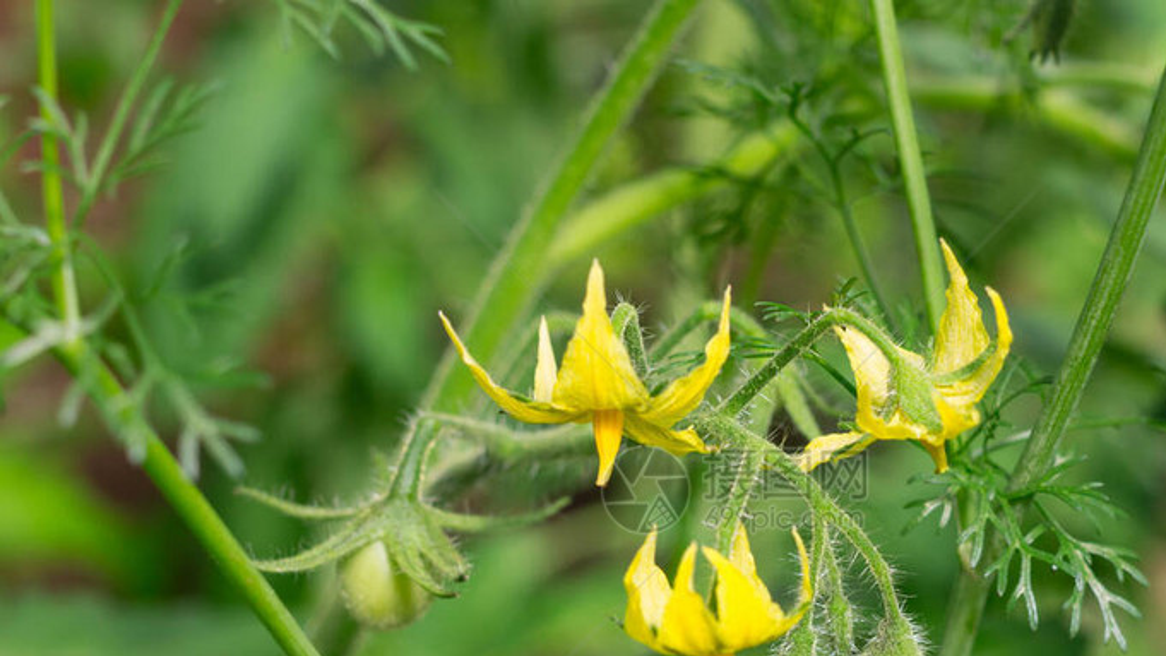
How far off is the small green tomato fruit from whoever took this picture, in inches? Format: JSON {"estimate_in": 8.2}
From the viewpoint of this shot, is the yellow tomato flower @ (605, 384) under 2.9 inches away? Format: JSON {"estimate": false}
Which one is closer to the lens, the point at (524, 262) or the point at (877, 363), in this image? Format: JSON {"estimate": "point at (877, 363)"}
